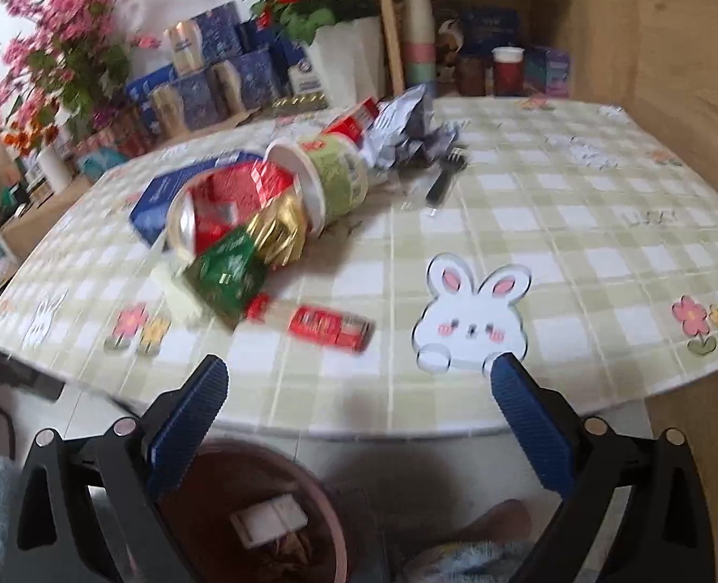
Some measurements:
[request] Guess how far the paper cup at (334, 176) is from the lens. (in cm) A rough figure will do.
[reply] 23 centimetres
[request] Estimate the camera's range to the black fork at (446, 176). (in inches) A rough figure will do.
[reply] 12 inches
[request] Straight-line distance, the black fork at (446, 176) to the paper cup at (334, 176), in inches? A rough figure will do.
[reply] 5 inches
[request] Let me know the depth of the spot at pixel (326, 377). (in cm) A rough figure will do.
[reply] 19 centimetres
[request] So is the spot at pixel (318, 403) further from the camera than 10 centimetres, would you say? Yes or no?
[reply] yes
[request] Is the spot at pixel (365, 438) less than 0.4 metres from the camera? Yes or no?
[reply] yes
